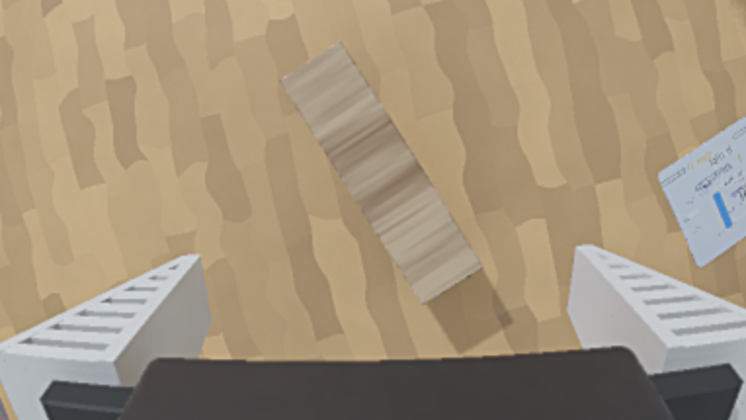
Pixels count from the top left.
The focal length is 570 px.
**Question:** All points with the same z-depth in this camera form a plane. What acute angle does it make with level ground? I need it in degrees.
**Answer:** 6°

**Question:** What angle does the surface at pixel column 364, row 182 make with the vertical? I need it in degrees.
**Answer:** 90°

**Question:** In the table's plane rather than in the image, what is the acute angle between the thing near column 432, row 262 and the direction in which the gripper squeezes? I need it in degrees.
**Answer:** 59°

